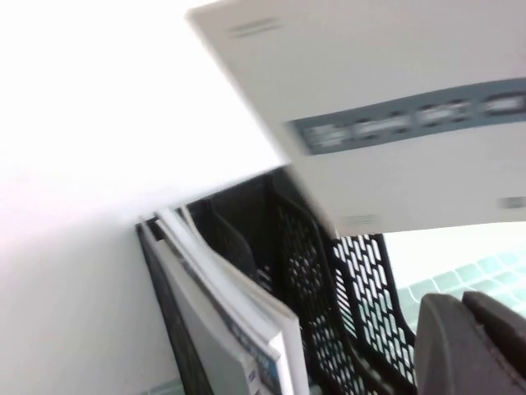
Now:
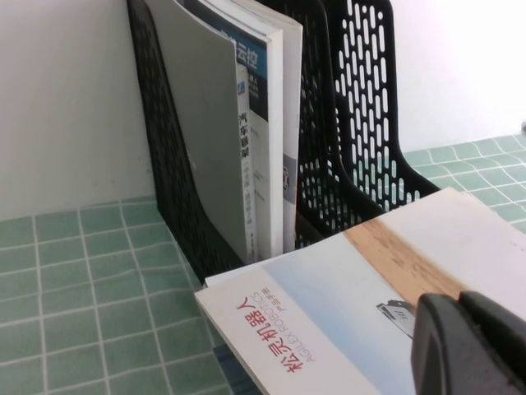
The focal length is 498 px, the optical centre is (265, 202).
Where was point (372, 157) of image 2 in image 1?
[380, 320]
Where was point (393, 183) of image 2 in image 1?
[403, 348]
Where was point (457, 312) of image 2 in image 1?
on the gripper
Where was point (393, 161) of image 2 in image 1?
[399, 328]
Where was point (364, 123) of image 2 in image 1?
[367, 289]
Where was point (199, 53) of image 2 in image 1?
[211, 332]
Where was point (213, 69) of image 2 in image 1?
[225, 353]
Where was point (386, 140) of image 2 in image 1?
[390, 308]
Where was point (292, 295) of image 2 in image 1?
out of view
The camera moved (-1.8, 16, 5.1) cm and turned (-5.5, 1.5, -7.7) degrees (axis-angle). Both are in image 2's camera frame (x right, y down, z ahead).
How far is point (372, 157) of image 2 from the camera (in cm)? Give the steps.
Same point in image 1: (380, 320)
Lens distortion: small
With the camera's turn undone = (380, 320) rotated by (5.5, -1.5, 7.7) degrees = (351, 283)
Disparity in y = 283 - 157 = 126 px
Pixels from centre = 283 - 202 = 81 px
Depth = (focal length · move down - pixels from centre · move ahead) / disparity = (498 · 16 - 81 · 5.1) / 126 = (7968 - 413.1) / 126 = 7554.9 / 126 = 60.0 cm
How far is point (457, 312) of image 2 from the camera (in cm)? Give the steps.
Same point in image 1: it moves with the camera, so can't triangulate
Estimated depth ≈ 10.2 cm
